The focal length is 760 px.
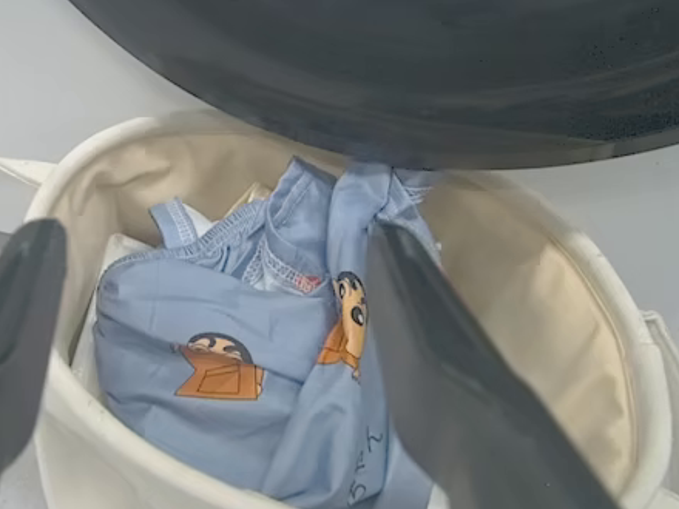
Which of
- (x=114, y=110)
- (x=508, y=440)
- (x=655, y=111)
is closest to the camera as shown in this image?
(x=508, y=440)

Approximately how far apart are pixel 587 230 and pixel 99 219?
12.35 inches

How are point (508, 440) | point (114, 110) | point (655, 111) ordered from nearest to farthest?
1. point (508, 440)
2. point (655, 111)
3. point (114, 110)

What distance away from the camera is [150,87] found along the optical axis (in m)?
0.445

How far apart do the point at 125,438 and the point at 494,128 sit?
0.781ft

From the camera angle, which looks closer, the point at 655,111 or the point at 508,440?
the point at 508,440

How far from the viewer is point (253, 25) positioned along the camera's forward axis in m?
0.375

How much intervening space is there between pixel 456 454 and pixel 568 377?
1.149 feet

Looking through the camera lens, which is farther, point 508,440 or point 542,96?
point 542,96

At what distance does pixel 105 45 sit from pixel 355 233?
185mm

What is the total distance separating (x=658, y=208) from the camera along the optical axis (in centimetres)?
50.5

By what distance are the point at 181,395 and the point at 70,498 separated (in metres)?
0.072

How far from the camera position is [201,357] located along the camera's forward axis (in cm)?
36.6

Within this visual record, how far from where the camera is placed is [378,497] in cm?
36.1

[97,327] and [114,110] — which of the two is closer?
[97,327]

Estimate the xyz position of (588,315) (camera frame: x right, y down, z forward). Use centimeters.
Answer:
(12.6, 3.0, 41.3)

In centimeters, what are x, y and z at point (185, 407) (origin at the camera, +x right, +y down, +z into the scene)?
(-7.1, 7.1, 35.6)

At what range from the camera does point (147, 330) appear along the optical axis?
367mm

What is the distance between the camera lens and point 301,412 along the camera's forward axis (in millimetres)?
340

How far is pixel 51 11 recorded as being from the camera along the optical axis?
409 mm

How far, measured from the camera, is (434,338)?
0.271 ft

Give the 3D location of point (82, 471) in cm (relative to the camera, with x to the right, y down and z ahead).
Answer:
(-11.3, 9.6, 33.6)
